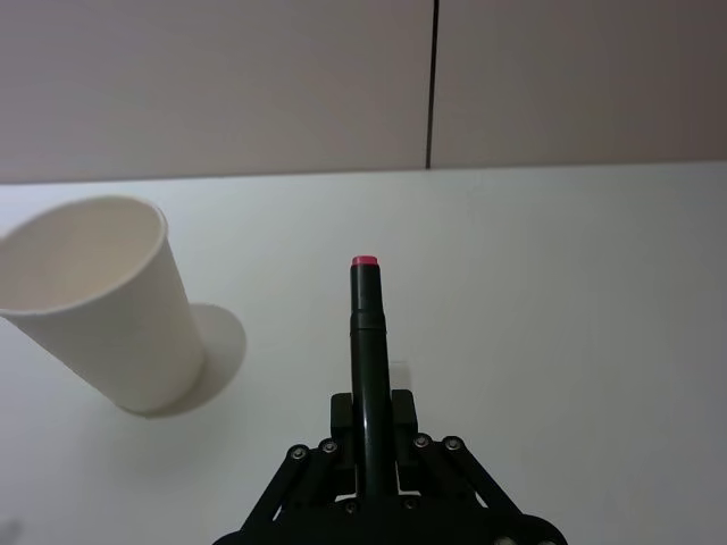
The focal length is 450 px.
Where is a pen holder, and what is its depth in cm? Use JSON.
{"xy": [108, 308], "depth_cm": 19.2}
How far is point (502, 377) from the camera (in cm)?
28.2
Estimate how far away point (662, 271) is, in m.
0.339
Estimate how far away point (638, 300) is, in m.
0.322
